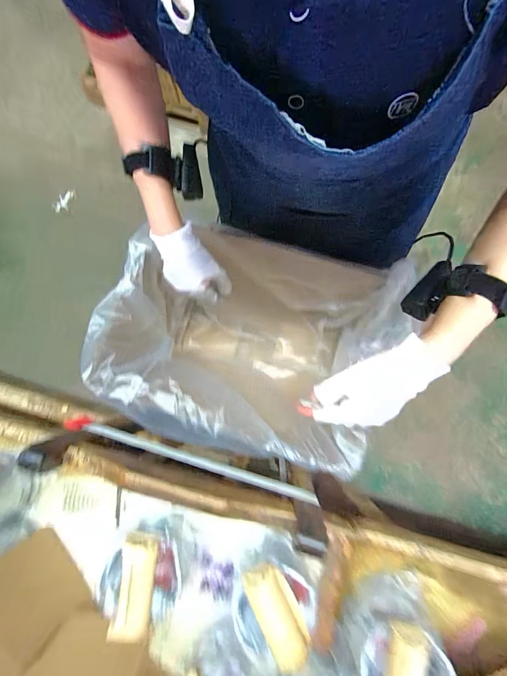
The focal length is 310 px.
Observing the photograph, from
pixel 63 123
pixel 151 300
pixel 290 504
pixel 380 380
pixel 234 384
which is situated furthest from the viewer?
pixel 63 123

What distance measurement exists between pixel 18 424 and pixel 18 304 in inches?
59.29

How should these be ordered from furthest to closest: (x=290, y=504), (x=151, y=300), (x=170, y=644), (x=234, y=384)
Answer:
1. (x=234, y=384)
2. (x=151, y=300)
3. (x=170, y=644)
4. (x=290, y=504)

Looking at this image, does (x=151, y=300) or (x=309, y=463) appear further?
(x=151, y=300)

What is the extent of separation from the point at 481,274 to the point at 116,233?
1.81m

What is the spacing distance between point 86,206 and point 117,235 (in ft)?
0.67

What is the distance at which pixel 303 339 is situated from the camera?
80.6 centimetres

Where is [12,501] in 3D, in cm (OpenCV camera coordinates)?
(-31.2, 21.1, 40.6)

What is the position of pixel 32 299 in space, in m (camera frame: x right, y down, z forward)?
(-1.195, -0.211, 1.699)

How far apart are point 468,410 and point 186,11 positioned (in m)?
1.46

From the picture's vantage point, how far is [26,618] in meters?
0.35

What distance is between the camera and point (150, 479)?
1.142 feet

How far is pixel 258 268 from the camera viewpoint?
1.972ft

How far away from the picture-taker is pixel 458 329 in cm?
30.4

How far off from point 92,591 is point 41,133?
6.834 ft

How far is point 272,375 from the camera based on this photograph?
0.77 metres

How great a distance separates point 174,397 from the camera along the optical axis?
51.6 cm

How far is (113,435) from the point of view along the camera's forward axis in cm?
45.2

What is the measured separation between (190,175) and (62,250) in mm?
1592

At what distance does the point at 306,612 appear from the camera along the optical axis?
1.122 feet

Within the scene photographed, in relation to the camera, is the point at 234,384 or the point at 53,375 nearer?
the point at 234,384

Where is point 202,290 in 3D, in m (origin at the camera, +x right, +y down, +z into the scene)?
(-0.082, -0.075, 0.501)

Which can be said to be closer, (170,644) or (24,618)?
(24,618)
